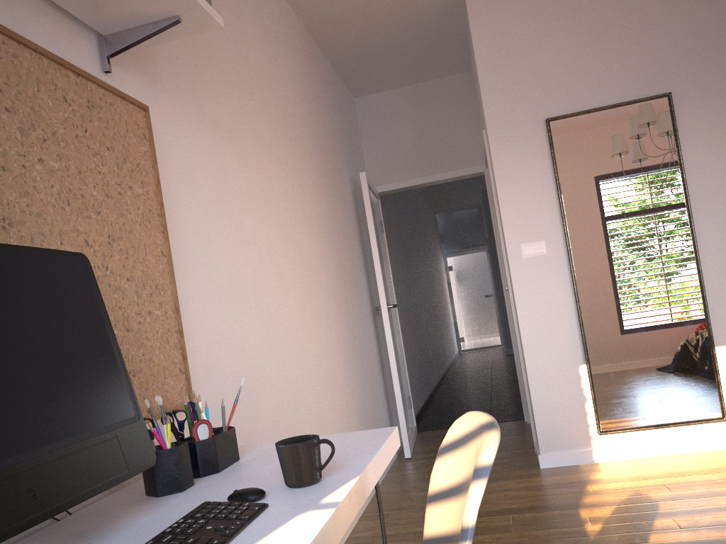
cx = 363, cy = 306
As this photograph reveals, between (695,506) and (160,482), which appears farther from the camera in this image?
(695,506)

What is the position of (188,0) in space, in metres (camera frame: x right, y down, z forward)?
(-0.42, -0.73, 1.50)

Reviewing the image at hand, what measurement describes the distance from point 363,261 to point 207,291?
2663 millimetres

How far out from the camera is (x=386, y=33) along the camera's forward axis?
424 cm

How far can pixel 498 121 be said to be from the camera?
12.2 feet

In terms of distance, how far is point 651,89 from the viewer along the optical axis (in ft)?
11.6

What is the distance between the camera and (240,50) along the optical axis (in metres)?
2.70

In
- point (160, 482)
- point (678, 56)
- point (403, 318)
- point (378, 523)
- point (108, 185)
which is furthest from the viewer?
point (403, 318)

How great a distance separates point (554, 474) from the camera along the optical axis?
352cm

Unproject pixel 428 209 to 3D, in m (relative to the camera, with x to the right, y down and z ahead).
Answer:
(1.19, -1.76, 11.35)

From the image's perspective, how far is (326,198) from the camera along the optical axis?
12.5 ft

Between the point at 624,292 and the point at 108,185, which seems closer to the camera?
the point at 108,185

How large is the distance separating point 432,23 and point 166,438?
3.72m

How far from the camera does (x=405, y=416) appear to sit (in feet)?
15.3

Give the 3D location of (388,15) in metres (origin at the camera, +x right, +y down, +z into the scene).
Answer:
(0.16, -1.85, 3.99)

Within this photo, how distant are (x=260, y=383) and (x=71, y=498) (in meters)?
1.40

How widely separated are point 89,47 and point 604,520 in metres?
2.62

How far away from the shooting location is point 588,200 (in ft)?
11.9

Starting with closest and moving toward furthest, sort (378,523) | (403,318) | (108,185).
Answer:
(108,185) → (378,523) → (403,318)

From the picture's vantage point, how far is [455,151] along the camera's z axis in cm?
521

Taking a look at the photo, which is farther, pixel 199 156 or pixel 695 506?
pixel 695 506

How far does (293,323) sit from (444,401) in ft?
14.1

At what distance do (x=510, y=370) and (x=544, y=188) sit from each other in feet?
17.5
